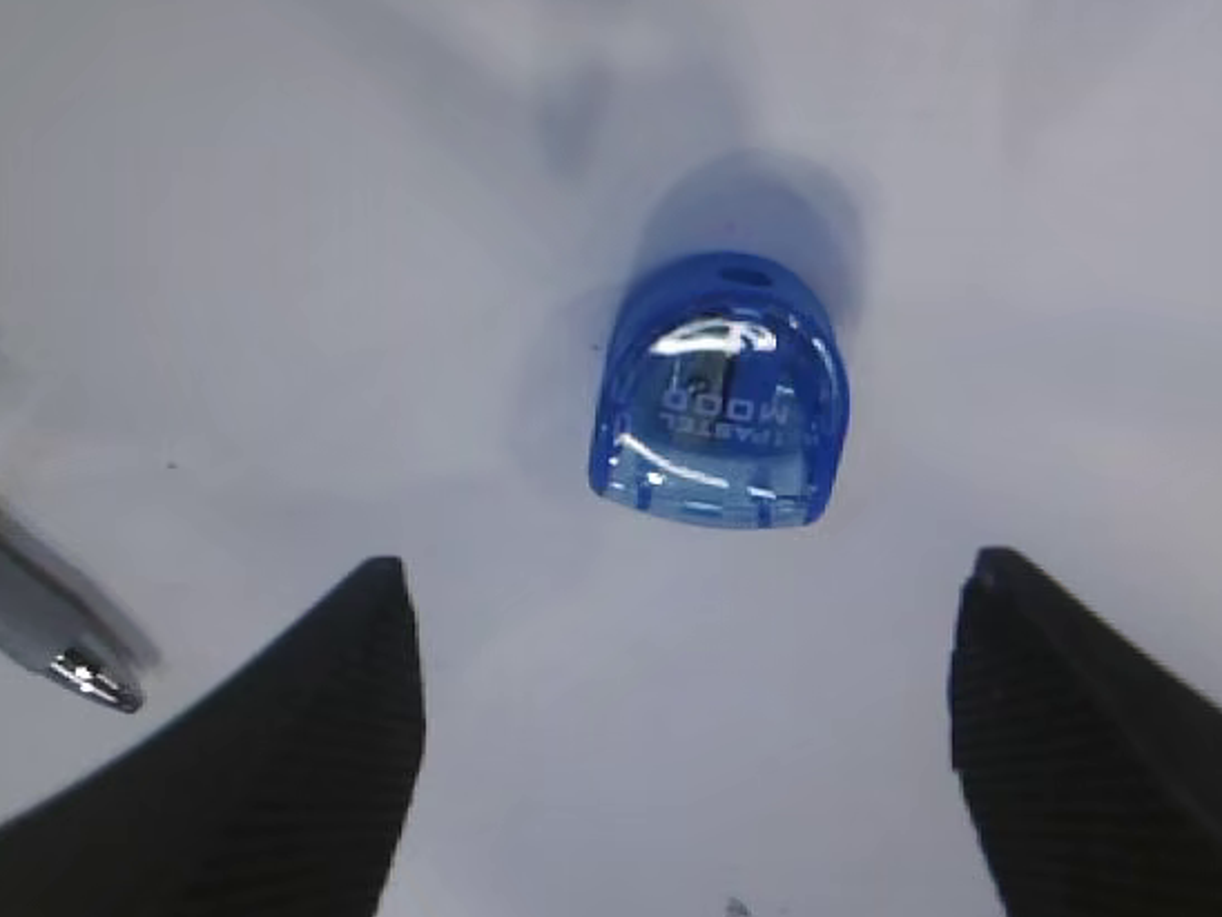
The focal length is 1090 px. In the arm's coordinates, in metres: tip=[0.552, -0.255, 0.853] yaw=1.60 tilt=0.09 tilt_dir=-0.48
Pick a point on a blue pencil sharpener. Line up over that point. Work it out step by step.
Blue pencil sharpener: pixel (723, 402)
Where the gripper would land: (687, 405)
Offset right in the image ~ 0.005 m
Offset up in the image ~ 0.000 m
Image right, in the arm's axes = (cos(yaw), sin(yaw)) = (cos(1.60), sin(1.60)) = (-0.029, 1.000)
Image up, in the arm's axes = (-sin(yaw), cos(yaw)) = (-1.000, -0.029)
Move = offset right * image right + offset up * image up = 0.005 * (-0.029, 1.000) + 0.000 * (-1.000, -0.029) = (0.000, 0.005) m
New position = tip + move = (0.552, -0.255) + (0.000, 0.005) = (0.552, -0.250) m
Length of the move = sqrt(0.000**2 + 0.005**2) = 0.005 m
Lined up to begin with (within 0.02 m)? 0.005 < 0.02, so yes
